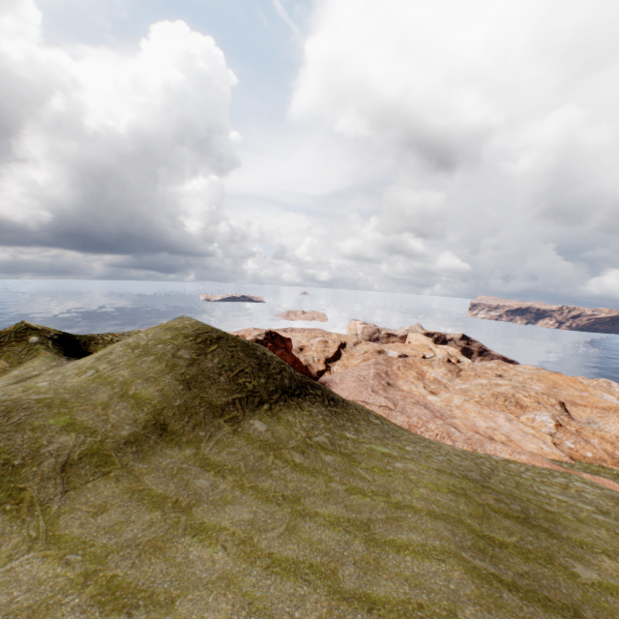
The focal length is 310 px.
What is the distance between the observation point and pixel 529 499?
1686cm

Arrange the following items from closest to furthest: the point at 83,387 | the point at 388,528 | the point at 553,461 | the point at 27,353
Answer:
the point at 388,528, the point at 83,387, the point at 553,461, the point at 27,353

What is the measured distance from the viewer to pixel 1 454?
1229 cm

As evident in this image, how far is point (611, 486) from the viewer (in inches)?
894

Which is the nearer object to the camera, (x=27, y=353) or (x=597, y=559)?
(x=597, y=559)

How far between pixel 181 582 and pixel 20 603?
355 centimetres

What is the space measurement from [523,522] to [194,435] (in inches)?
628

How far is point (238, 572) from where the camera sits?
8523mm

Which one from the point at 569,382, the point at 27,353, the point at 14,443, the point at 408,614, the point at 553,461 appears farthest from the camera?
the point at 569,382

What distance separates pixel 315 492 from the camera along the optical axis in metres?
13.6

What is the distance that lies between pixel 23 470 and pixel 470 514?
18135 millimetres

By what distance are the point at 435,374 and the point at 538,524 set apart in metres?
40.9

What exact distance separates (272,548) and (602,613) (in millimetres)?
9591

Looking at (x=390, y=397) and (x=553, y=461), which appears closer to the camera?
(x=553, y=461)

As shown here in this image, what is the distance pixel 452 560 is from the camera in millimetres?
9461

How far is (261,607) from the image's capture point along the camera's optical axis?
723 centimetres

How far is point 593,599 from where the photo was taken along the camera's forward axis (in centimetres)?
938

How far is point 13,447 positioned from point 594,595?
70.4 ft

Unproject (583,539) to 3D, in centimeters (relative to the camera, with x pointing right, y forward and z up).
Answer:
(1166, 1316, -976)

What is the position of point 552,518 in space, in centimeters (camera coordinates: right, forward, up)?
(1154, 1469, -994)

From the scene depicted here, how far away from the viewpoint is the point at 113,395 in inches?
688

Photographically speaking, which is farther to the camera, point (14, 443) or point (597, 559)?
point (14, 443)

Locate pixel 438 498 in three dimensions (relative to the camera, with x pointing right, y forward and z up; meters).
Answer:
(5.96, 14.28, -8.72)
